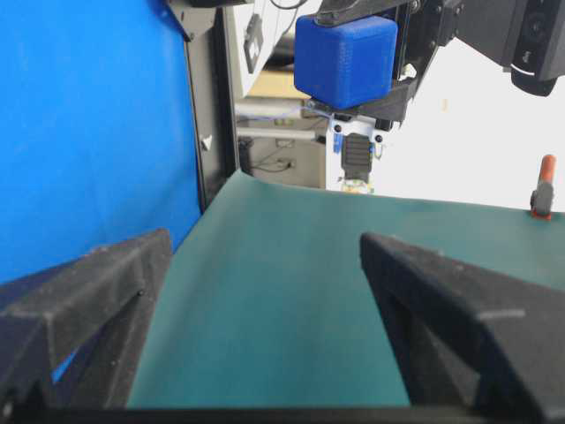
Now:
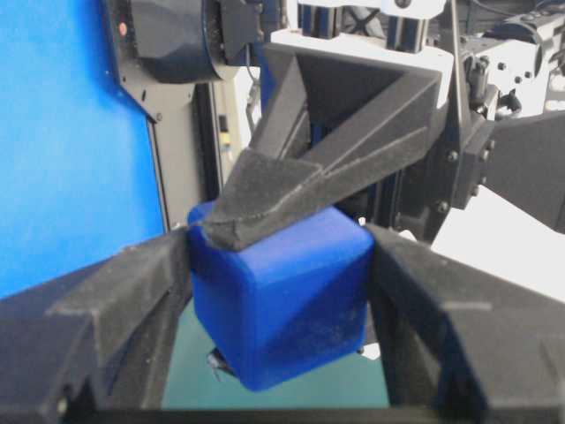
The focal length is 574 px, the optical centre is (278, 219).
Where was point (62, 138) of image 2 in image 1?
[128, 45]
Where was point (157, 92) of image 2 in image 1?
[191, 14]
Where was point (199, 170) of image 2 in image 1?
[216, 91]
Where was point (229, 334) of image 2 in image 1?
[334, 77]
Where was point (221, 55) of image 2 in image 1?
out of view
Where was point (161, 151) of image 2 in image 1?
[191, 68]
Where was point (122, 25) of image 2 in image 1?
out of view
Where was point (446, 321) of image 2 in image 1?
on the gripper
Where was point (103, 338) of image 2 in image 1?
on the gripper
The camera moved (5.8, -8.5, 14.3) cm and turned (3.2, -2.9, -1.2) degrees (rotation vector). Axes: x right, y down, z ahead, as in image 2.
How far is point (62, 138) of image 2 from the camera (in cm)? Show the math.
Same point in image 1: (128, 45)
Lens distortion: small
Corrected for the turn = (128, 45) rotated by (-3.2, 2.9, 1.2) degrees = (164, 79)
Disparity in x = 164 - 62 = 102 px
Pixels from centre = 164 - 278 = -114 px
Depth = (focal length × move right - pixels from centre × move ahead) / disparity = (574 × 5.8 - (-114) × 14.3) / 102 = (3329.2 - (-1630.2)) / 102 = 4959.4 / 102 = 48.6 cm
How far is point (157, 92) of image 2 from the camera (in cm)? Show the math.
Same point in image 1: (191, 14)
Lens distortion: small
Corrected for the turn = (191, 14) rotated by (-3.2, 2.9, 1.2) degrees = (226, 49)
Disparity in x = 226 - 157 = 69 px
Pixels from centre = 226 - 278 = -52 px
Depth = (focal length × move right - pixels from centre × move ahead) / disparity = (574 × 5.8 - (-52) × 14.3) / 69 = (3329.2 - (-743.6)) / 69 = 4072.8 / 69 = 59.0 cm
